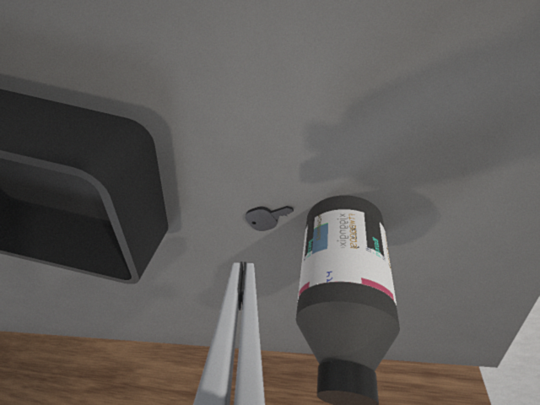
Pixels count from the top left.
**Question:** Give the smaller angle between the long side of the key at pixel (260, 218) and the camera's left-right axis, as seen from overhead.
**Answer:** 32°

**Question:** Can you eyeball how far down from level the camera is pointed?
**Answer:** 45°

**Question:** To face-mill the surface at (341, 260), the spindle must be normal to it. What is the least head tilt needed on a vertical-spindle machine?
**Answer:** 90°

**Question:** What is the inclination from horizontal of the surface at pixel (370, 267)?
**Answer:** 90°

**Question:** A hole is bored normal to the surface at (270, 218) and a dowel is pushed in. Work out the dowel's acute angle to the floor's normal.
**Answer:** 2°

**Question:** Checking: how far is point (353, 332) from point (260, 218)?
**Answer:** 11.7 cm

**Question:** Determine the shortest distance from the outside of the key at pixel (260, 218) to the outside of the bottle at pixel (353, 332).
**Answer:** 1.2 cm

